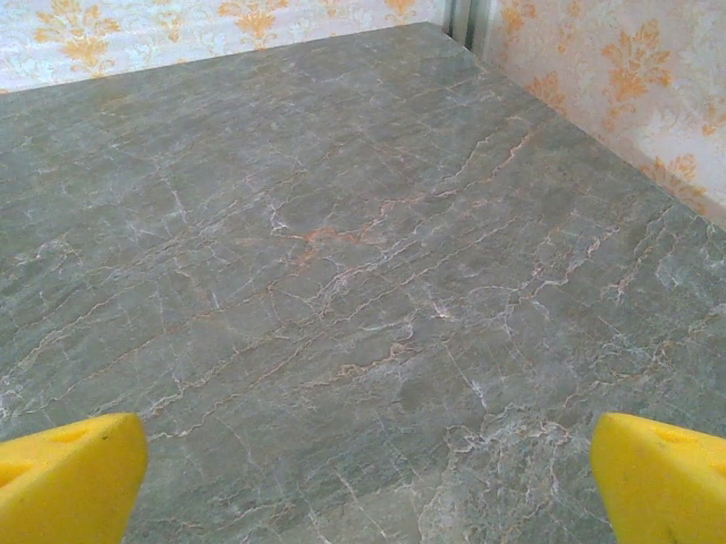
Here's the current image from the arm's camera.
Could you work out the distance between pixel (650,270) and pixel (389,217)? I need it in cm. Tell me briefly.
Pixel (650,270) and pixel (389,217) are 13.6 cm apart.
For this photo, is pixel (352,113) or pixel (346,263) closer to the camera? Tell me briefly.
From the camera's viewpoint, the closer of pixel (352,113) and pixel (346,263) is pixel (346,263).
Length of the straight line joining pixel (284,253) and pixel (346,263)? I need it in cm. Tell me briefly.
The estimated distance from pixel (346,263) to pixel (284,253) is 3.4 cm.
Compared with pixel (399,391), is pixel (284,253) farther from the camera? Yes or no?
yes
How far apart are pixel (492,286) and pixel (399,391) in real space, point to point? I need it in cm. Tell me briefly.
distance from pixel (492,286) to pixel (399,391) is roughly 7.3 cm
